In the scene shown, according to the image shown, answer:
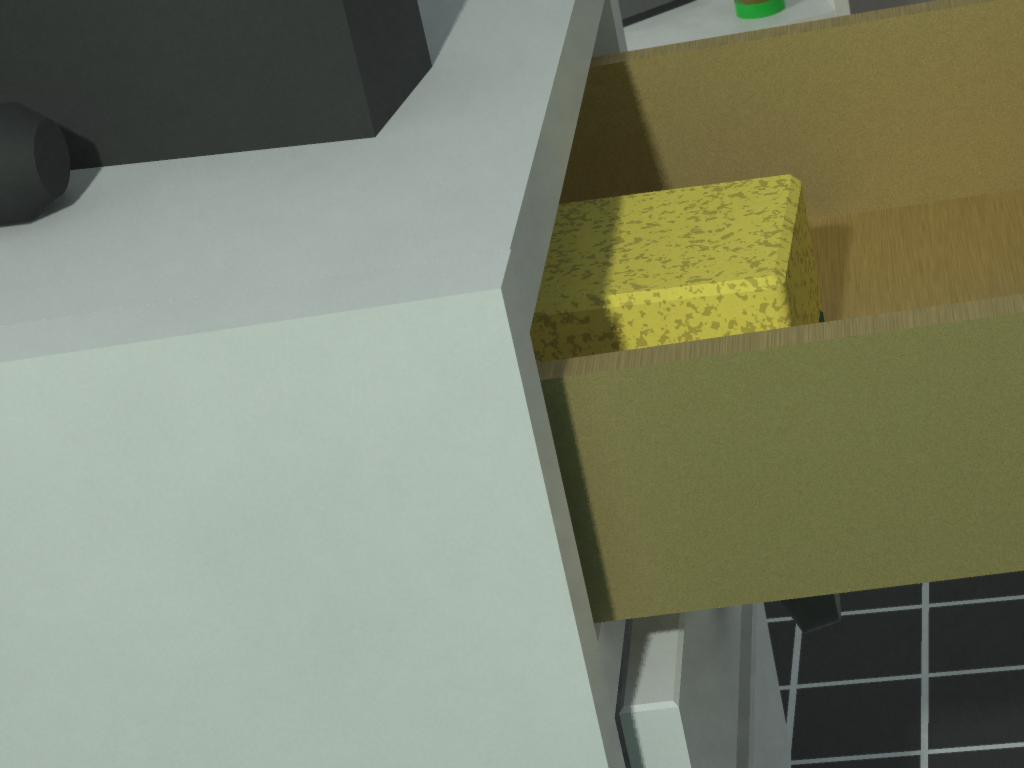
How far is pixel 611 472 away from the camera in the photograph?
46.3 centimetres

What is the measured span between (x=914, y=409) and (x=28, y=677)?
175mm

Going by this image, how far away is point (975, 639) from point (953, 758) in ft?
0.26

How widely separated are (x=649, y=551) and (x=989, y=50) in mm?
203

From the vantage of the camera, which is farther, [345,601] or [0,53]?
[0,53]

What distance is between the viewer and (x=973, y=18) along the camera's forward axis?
1.987ft

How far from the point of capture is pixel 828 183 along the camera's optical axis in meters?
0.63

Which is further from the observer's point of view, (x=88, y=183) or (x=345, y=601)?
(x=88, y=183)

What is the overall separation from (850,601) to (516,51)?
49.4 centimetres

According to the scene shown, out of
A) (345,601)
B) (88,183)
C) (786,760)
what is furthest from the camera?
(786,760)

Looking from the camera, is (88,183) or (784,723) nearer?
(88,183)

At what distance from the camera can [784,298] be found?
1.660ft

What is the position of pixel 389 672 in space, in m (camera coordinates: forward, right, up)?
(0.455, -0.023, -0.054)

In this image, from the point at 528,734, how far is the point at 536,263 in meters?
0.09

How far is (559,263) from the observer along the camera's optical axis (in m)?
0.53

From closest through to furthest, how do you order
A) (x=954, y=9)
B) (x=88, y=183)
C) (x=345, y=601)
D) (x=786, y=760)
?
(x=345, y=601), (x=88, y=183), (x=954, y=9), (x=786, y=760)

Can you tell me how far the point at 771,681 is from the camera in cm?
68.8

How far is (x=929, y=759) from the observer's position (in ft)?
2.88

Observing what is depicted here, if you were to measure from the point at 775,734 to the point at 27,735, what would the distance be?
10.55 inches

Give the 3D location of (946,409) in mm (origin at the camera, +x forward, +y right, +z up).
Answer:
(450, 80, -5)

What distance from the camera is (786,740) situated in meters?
0.71

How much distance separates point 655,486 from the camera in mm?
464

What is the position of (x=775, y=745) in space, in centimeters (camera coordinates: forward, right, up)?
(67.3, 7.3, -10.0)
